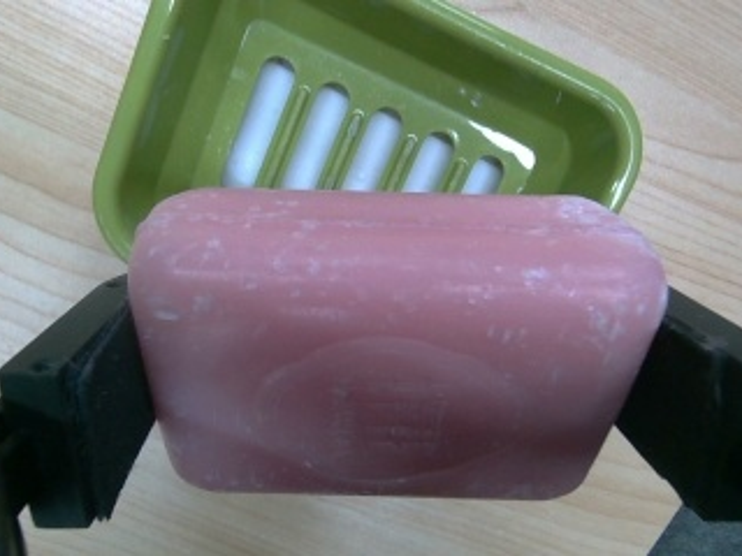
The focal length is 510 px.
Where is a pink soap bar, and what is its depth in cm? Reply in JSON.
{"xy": [397, 339], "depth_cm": 6.6}
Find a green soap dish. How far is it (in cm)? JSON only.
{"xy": [383, 96], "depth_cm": 14.8}
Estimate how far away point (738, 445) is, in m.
0.063
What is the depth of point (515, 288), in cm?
6.3
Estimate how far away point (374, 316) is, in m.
0.065
